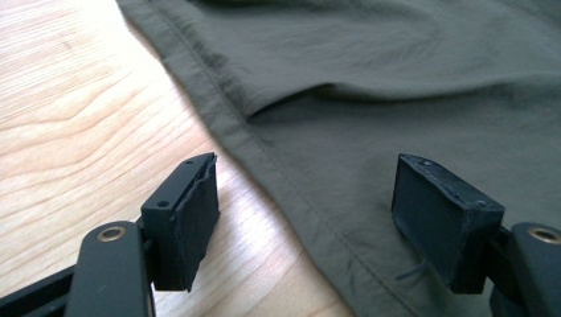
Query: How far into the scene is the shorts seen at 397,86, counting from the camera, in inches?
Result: 4.7
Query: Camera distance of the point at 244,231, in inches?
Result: 4.1
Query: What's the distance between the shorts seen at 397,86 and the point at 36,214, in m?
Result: 0.147
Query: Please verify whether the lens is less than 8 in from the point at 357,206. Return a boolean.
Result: true
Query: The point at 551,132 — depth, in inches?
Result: 4.4
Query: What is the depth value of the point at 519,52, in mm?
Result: 145
